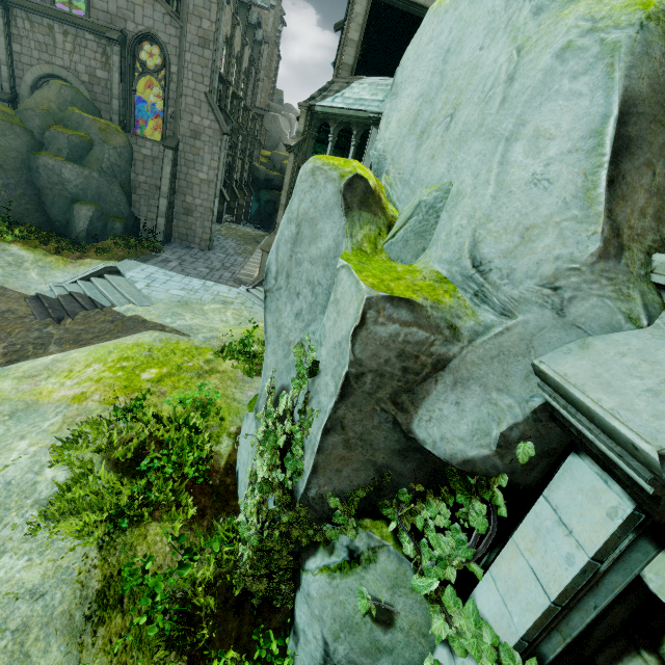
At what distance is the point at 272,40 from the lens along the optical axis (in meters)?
54.7

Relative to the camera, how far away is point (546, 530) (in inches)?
93.5

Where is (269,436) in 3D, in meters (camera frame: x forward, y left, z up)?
(4.08, 0.77, -1.28)

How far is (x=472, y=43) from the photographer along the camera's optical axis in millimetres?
3383

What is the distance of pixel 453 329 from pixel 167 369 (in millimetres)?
7731

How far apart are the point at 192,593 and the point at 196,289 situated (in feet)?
46.2

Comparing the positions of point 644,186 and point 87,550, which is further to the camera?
point 87,550

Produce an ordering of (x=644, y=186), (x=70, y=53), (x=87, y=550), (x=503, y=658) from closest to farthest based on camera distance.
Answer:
(x=644, y=186)
(x=503, y=658)
(x=87, y=550)
(x=70, y=53)

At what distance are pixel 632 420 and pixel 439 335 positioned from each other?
4.10 feet

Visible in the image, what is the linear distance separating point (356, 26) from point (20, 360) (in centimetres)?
1883

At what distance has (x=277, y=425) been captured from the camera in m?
4.02

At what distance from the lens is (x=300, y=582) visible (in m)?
4.09

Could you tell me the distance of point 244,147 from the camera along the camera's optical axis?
136 ft

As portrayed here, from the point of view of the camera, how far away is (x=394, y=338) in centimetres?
270

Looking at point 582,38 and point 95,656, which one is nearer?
point 582,38

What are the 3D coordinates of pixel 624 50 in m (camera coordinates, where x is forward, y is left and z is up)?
(2.03, -1.79, 1.73)

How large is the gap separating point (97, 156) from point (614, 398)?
933 inches

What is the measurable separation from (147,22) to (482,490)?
87.6ft

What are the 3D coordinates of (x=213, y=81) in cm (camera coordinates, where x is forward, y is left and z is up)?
(1955, 699, 1475)

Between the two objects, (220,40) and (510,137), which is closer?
(510,137)

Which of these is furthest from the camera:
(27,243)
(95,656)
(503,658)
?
(27,243)

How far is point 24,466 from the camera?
5.56 m

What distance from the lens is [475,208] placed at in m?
2.69
